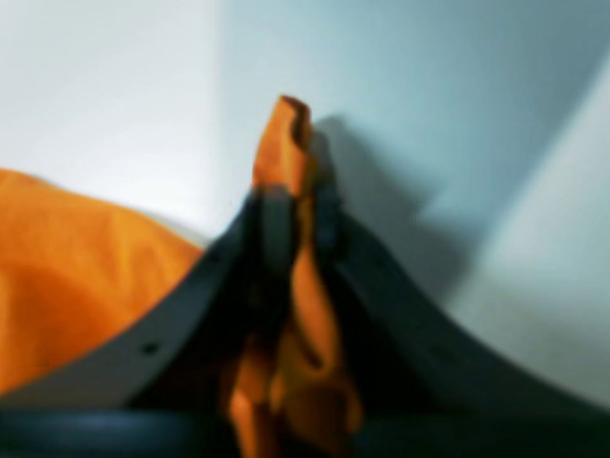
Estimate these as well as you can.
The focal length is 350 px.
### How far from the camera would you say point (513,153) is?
4.3 in

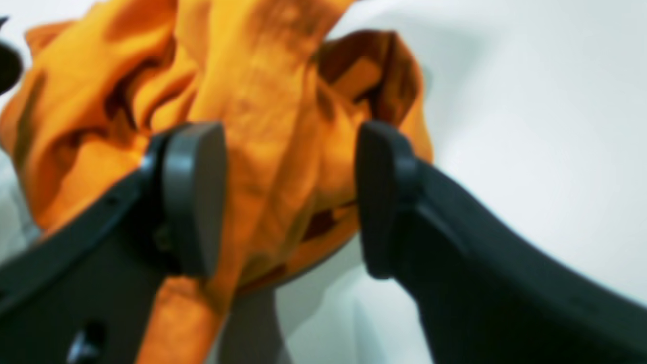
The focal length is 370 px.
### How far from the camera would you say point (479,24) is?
8.7 in

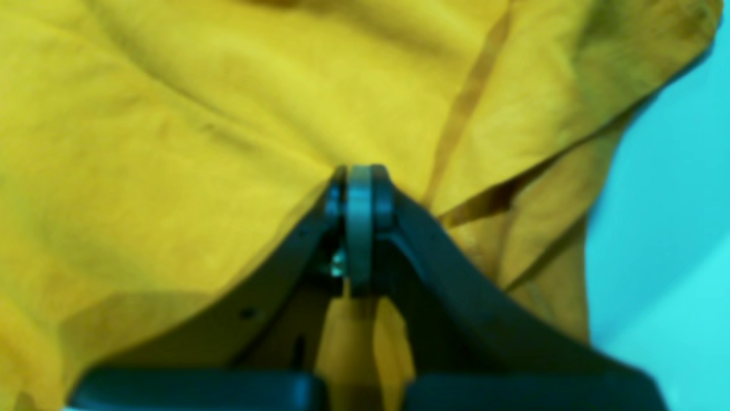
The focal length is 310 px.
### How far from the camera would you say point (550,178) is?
4.8 in

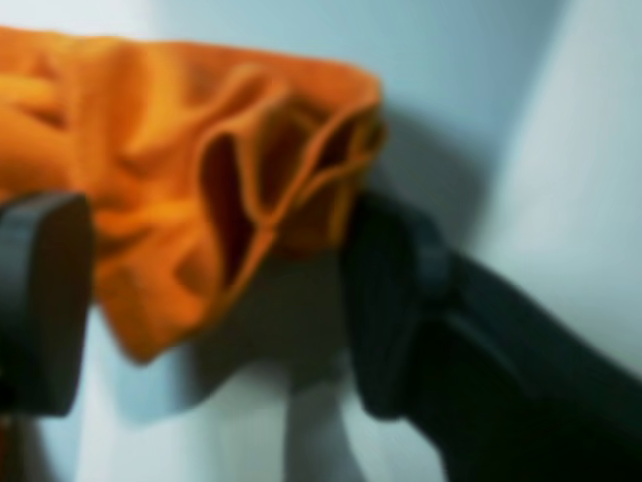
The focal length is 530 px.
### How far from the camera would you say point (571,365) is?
2.6 in

